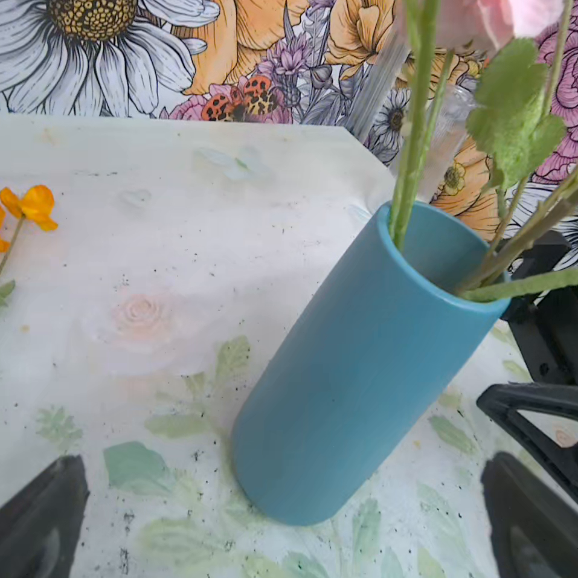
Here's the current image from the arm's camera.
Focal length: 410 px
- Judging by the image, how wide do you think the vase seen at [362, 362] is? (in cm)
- Roughly 7.9 centimeters.
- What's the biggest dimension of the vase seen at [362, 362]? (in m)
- I'd guess 0.222 meters.
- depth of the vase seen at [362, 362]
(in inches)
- Approximately 7.6 inches.
